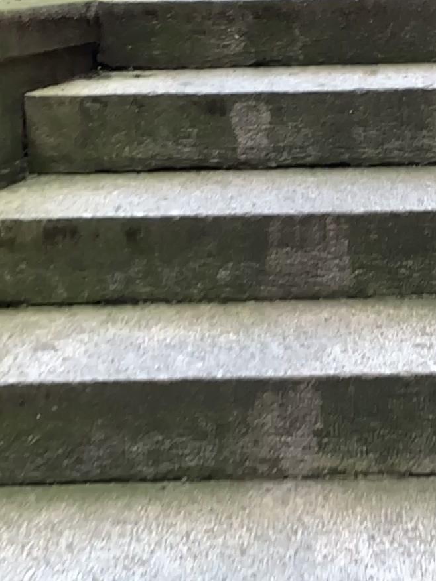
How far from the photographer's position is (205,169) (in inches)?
89.0

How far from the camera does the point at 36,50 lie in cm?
232

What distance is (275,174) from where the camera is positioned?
2.16 metres

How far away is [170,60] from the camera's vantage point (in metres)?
2.47

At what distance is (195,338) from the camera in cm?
189

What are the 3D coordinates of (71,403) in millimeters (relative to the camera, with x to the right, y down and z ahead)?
(-237, 180, 1770)

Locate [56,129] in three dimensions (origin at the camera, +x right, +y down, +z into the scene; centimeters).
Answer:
(-35, -35, 230)

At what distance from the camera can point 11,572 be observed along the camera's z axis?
156 centimetres

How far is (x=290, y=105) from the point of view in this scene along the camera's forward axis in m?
2.28

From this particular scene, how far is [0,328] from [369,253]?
2.26 ft

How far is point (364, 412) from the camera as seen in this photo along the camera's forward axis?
1756 millimetres

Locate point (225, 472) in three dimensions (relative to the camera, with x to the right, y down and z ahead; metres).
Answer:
(0.01, 0.29, 1.77)

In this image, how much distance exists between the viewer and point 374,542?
157 cm
